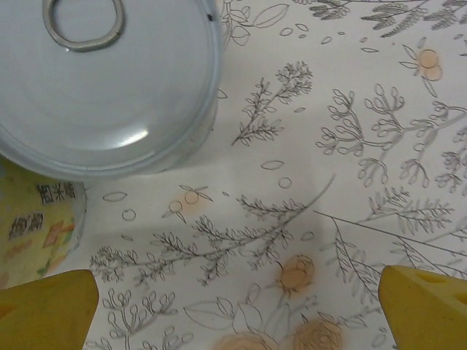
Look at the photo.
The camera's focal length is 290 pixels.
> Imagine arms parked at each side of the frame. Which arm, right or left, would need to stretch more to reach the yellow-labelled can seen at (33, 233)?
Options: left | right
right
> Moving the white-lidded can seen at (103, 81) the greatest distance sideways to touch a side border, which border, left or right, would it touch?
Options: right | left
right
